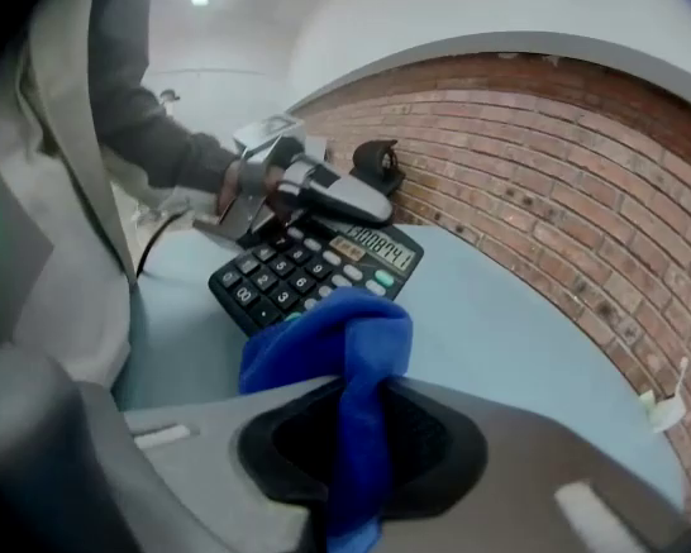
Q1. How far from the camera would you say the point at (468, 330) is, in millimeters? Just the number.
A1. 246

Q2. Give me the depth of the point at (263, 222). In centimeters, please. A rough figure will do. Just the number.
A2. 16

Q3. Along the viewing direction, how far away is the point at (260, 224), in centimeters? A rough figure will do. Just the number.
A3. 16

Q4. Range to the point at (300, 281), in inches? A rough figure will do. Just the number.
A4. 6

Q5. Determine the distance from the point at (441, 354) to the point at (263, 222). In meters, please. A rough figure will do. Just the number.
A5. 0.24

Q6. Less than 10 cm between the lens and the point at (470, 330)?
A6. no

